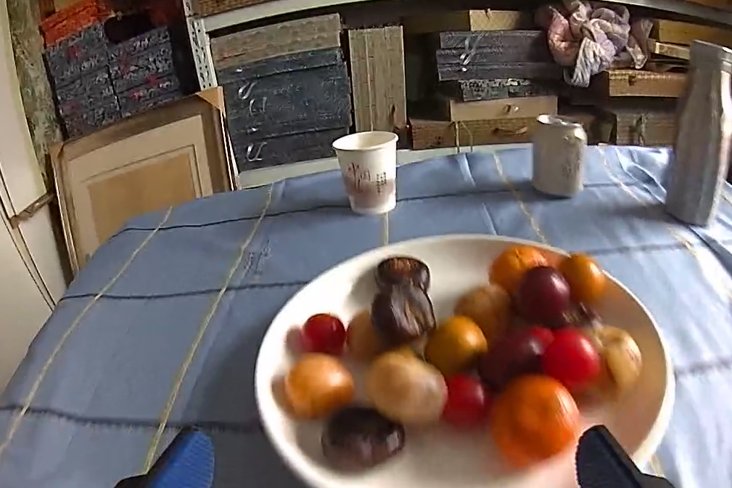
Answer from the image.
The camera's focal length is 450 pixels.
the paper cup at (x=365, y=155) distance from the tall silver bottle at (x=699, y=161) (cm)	37.2
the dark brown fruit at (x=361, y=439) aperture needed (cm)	4.2
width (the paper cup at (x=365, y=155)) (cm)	6.0
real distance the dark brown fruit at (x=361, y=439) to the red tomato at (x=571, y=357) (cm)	11.5
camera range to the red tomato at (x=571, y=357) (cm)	21.6
